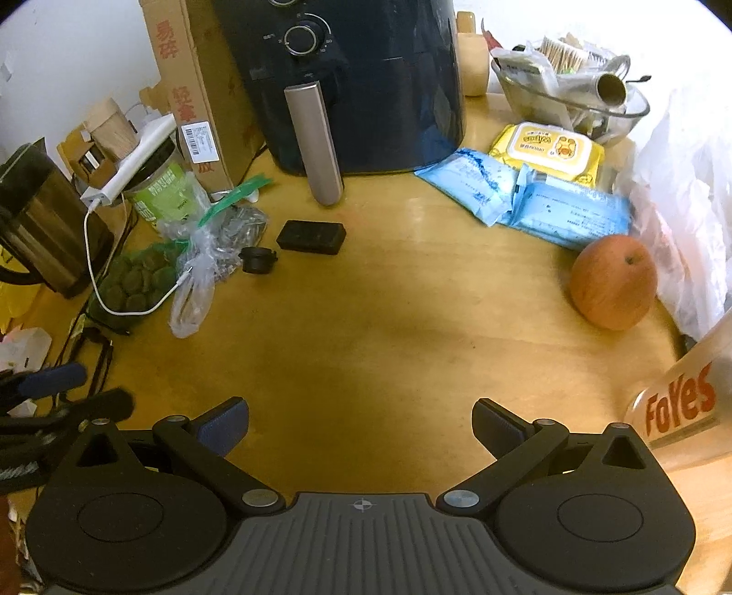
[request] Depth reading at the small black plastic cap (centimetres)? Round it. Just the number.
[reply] 32
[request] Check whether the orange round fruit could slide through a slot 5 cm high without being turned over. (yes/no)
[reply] no
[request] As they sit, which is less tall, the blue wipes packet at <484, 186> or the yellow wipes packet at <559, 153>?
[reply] blue wipes packet
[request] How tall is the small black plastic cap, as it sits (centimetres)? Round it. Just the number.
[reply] 3
